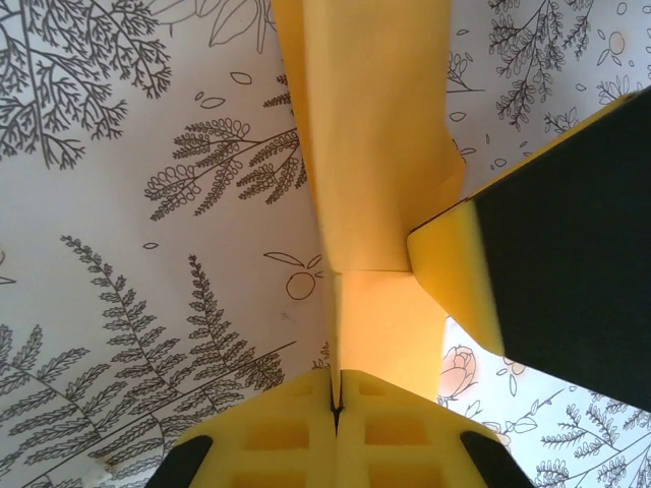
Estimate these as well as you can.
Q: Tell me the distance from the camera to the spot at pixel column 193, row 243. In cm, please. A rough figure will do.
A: Approximately 10 cm.
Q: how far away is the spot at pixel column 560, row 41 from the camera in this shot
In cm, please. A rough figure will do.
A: I'd estimate 15 cm.
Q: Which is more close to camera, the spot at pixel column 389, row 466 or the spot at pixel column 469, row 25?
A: Pretty sure it's the spot at pixel column 389, row 466.
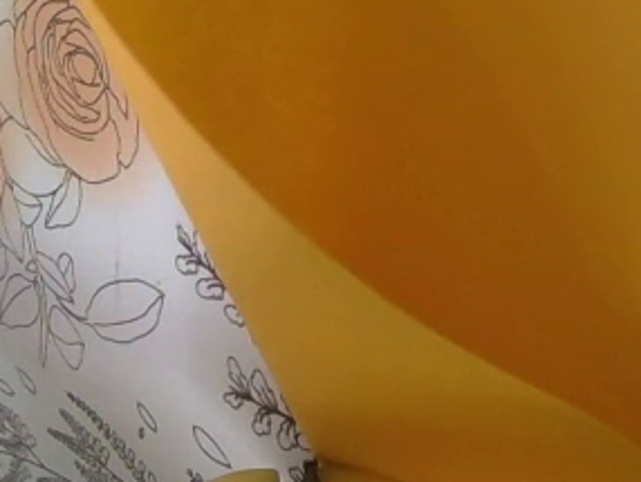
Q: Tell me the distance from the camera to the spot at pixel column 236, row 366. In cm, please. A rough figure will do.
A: Approximately 10 cm.
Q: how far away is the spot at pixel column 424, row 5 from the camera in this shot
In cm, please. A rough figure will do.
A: I'd estimate 6 cm.
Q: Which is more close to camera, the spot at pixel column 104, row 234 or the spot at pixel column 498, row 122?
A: Pretty sure it's the spot at pixel column 498, row 122.
